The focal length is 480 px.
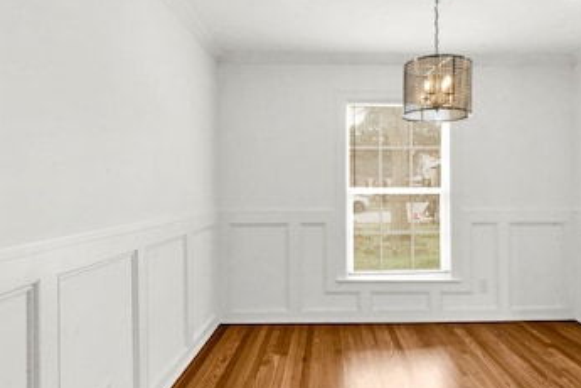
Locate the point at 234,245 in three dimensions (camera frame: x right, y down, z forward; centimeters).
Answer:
(-47, 46, 439)

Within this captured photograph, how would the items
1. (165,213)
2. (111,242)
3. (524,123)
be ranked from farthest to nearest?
1. (524,123)
2. (165,213)
3. (111,242)

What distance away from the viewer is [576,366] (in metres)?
3.00

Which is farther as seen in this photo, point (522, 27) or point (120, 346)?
point (522, 27)

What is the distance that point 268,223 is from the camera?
4351 millimetres

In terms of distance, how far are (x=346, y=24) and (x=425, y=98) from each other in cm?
114

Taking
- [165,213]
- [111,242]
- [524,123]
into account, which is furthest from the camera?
[524,123]

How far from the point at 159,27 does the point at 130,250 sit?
1.30m

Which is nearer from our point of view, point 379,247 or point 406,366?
point 406,366

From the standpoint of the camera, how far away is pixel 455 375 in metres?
2.96

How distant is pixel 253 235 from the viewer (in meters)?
4.37

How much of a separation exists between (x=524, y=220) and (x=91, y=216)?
3636 mm

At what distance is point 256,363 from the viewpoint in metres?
3.36

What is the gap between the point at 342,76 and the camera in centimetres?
429

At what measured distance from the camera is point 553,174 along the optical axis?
13.6ft

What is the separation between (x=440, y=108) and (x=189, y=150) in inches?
70.9

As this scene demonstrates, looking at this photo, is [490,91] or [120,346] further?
[490,91]

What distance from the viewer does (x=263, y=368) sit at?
3256 mm

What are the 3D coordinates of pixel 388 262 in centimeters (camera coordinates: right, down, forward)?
(93, 64, 437)

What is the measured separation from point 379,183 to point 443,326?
1.41 metres

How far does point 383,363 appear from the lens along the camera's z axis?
3236 mm

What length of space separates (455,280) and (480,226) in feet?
1.81

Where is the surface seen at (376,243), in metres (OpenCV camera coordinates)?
(0.82, 0.47, 4.39)
